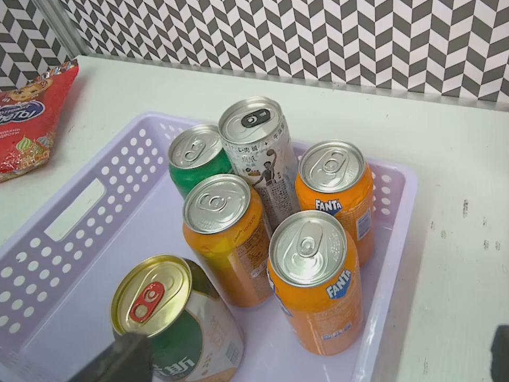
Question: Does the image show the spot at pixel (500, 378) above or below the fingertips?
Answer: Below

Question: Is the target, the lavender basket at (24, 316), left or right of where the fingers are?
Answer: Left

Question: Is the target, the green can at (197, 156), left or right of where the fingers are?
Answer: Left

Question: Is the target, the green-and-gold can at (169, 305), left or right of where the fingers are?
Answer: Left

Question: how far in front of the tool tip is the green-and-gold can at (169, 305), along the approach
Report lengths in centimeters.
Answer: 9.7 cm

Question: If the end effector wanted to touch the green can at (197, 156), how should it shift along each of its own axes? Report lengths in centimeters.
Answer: 9.5 cm to the left, 6.8 cm down and 21.6 cm forward

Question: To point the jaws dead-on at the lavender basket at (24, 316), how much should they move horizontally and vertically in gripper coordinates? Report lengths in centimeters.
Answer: 27.0 cm to the left and 20.8 cm down

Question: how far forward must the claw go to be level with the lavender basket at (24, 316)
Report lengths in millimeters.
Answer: 169 mm

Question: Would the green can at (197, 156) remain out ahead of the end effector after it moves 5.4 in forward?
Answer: Yes

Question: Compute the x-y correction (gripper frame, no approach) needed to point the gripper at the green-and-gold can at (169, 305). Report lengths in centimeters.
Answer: 8.7 cm to the left and 10.5 cm down

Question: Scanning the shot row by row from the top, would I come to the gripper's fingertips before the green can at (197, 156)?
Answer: No

